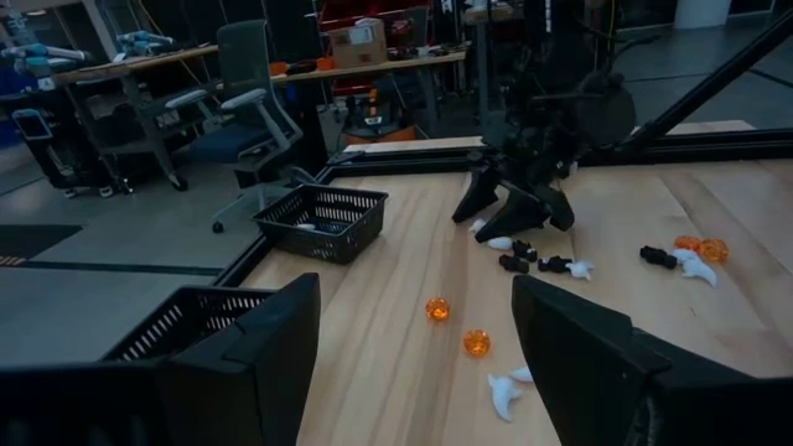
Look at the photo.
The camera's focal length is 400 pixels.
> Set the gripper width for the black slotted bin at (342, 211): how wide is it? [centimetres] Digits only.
17
